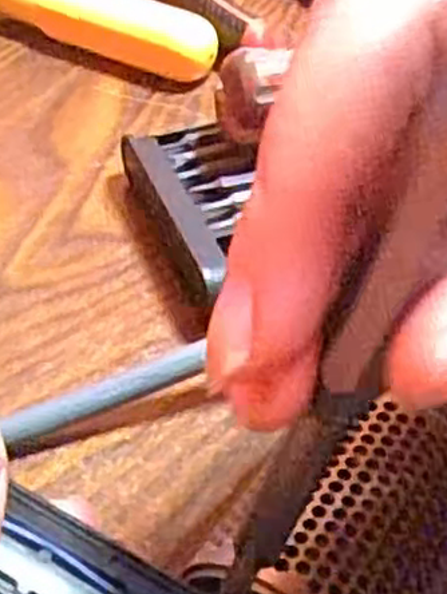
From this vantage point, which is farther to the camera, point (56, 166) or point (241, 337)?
point (56, 166)

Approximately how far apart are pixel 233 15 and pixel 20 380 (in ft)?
0.47

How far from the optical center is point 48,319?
0.732 ft

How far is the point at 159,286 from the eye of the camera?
0.23m

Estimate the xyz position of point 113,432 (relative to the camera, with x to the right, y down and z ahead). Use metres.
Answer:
(-0.024, 0.029, 0.201)

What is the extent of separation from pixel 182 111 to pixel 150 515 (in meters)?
0.14

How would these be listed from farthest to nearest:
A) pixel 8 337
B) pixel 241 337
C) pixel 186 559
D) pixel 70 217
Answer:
pixel 70 217
pixel 8 337
pixel 186 559
pixel 241 337

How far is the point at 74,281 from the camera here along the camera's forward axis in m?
0.23

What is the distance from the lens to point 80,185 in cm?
25.8

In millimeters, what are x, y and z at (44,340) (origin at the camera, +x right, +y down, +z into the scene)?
(-42, 10, 219)

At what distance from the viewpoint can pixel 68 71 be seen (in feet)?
0.95

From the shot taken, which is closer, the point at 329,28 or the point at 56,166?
the point at 329,28

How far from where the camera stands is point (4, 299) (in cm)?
22.7

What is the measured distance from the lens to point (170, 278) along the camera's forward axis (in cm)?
23.6

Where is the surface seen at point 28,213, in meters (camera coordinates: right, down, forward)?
(-0.053, -0.023, 0.251)

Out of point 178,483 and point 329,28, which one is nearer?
point 329,28

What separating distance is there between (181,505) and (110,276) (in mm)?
67

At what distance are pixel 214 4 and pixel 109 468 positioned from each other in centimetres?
16.2

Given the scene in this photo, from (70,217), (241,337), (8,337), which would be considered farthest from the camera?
(70,217)

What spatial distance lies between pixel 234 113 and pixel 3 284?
71 millimetres

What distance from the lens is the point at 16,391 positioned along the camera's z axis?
207 millimetres

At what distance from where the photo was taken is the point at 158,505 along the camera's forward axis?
7.49 inches

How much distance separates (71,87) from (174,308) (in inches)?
3.74
